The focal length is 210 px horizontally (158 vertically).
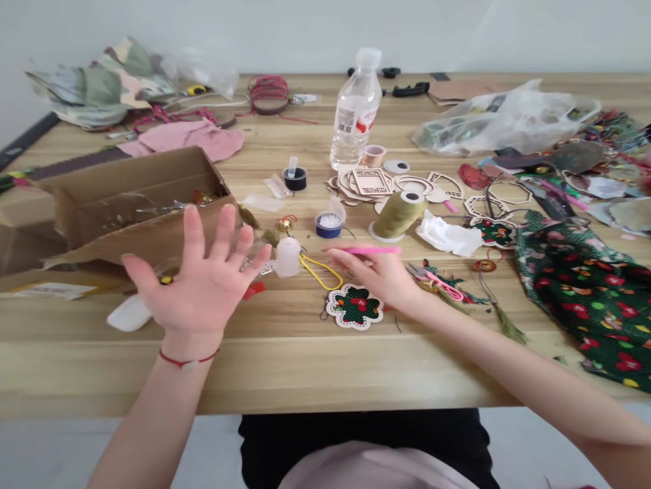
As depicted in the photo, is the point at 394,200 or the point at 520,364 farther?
the point at 394,200

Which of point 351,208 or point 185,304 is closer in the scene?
point 185,304

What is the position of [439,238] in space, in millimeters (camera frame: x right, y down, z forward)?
(187, -14, 362)

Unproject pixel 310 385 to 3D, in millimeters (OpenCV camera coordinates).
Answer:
(-19, 219, 245)

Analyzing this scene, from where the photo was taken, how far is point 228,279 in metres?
0.208

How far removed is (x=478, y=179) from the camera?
468mm

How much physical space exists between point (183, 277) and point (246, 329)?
139 mm

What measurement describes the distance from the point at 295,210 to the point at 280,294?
8.21 inches

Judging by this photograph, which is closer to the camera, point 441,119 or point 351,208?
point 351,208

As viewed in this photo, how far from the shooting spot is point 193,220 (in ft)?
0.611

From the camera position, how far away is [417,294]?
0.239 meters

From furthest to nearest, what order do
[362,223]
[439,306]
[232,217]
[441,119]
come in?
[441,119], [362,223], [439,306], [232,217]

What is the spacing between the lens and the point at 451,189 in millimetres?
450

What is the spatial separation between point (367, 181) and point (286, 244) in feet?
0.845

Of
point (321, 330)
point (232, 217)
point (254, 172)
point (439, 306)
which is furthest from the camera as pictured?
point (254, 172)

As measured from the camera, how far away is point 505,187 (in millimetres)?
462

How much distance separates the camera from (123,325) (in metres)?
0.263

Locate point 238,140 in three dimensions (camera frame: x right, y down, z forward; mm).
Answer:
(-205, -323, 485)

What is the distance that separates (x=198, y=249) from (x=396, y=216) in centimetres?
25.5

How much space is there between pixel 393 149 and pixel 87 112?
731mm

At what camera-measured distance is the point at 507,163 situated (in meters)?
0.507

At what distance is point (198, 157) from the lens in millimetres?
260

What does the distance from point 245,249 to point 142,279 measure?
0.338 ft
